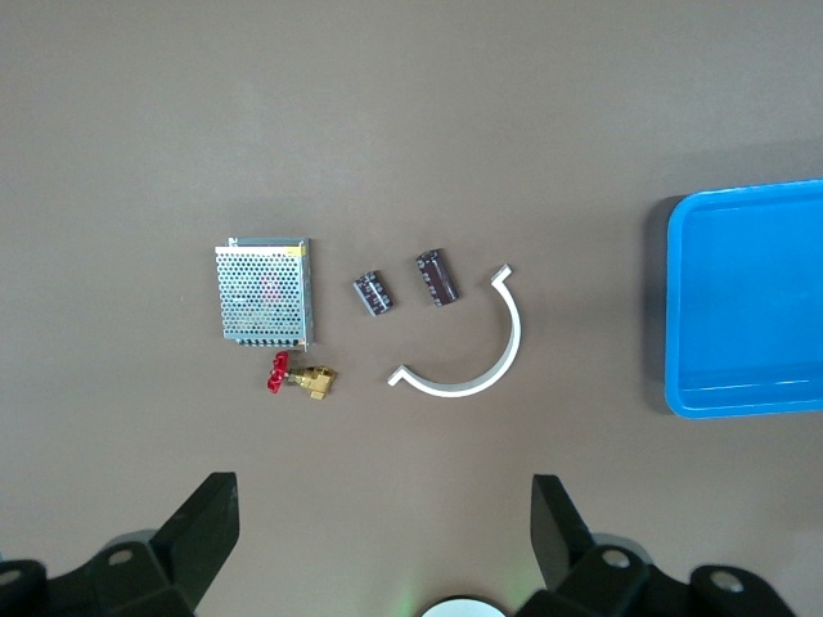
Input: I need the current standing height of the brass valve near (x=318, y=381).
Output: About 2.2 cm.
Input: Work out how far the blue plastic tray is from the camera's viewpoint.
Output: About 58.6 cm.
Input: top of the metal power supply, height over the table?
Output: About 3.8 cm.
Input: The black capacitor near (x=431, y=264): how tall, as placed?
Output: About 1.8 cm.
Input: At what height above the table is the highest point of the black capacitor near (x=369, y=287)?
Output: About 2.7 cm.
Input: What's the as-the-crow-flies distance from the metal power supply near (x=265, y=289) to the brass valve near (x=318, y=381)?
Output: About 12.8 cm.
